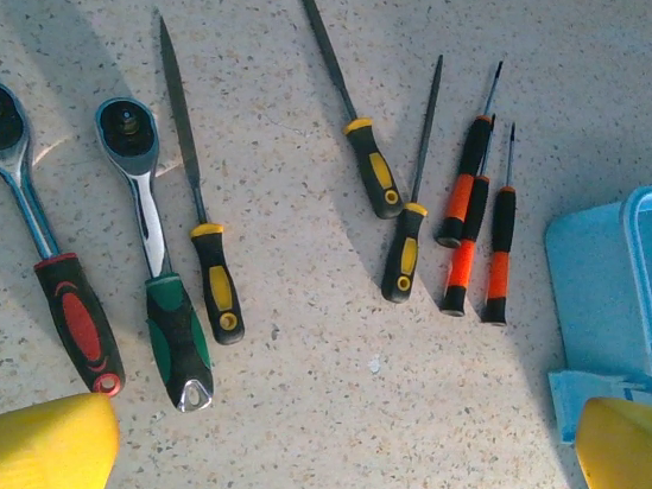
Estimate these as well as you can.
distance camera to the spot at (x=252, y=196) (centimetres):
26
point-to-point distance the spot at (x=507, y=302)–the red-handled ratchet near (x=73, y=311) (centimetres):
26
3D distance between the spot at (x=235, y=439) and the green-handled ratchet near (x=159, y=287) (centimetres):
9
